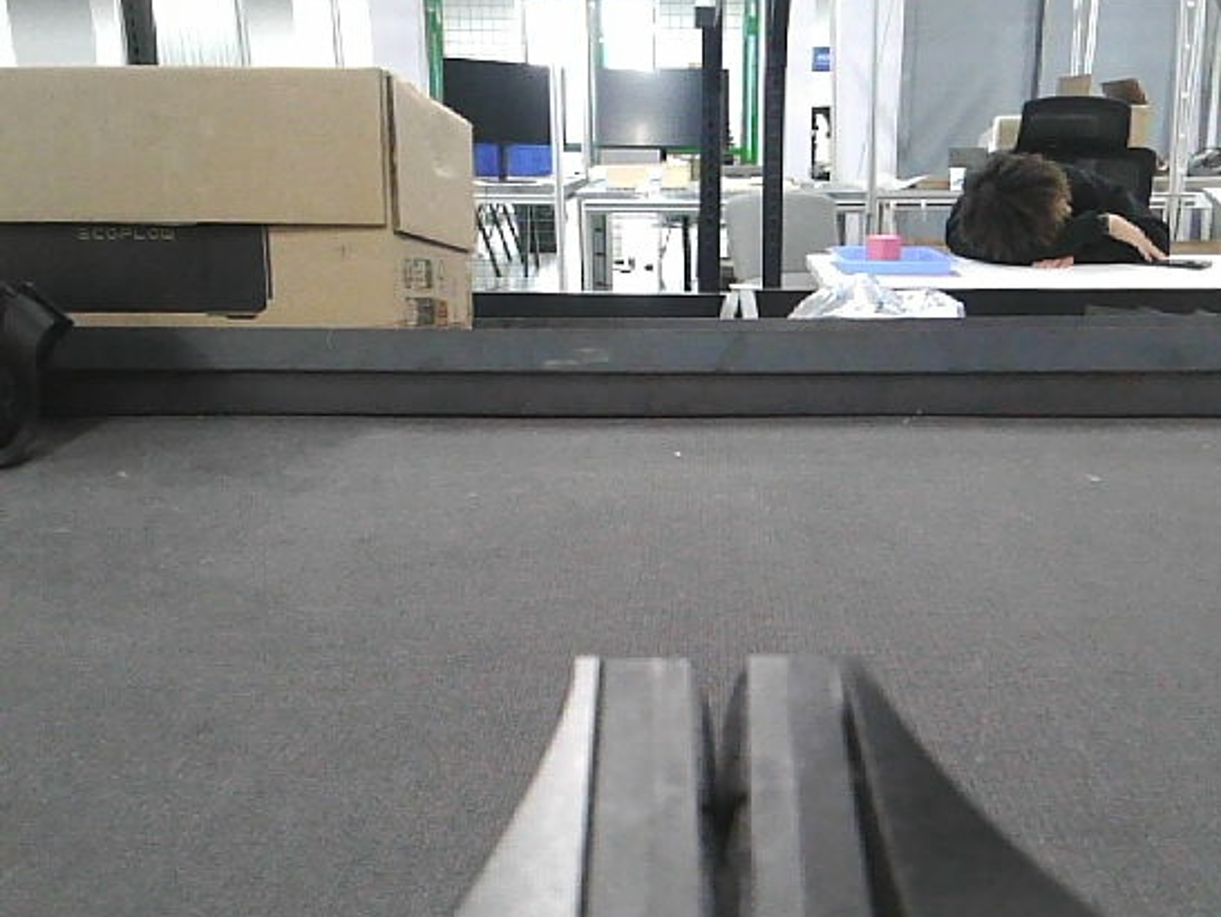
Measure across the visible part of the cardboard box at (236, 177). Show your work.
True span ≈ 19.7 cm
Opposite edges: (235, 310), (237, 69)
Span in the image = sqrt((237 - 235)^2 + (310 - 69)^2) = 241 px
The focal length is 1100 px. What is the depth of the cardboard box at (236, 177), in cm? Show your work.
Depth = focal length * true span / span in the image = 1100 * 19.7 / 241 = 89.9 cm
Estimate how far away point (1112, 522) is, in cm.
68.3
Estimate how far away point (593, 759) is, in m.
0.094
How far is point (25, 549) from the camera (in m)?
0.648
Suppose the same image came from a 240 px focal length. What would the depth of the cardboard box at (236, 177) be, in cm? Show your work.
Depth = focal length * true span / span in the image = 240 * 19.7 / 241 = 19.6 cm
